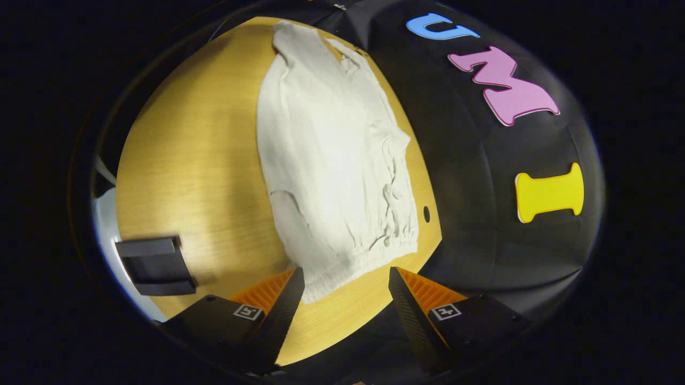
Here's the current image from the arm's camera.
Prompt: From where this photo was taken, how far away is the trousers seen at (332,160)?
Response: about 23.6 centimeters

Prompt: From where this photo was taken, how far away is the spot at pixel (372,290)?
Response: about 22.3 centimeters

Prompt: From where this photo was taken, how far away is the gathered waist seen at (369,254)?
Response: about 23.7 centimeters

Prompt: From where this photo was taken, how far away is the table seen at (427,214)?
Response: about 44.9 centimeters

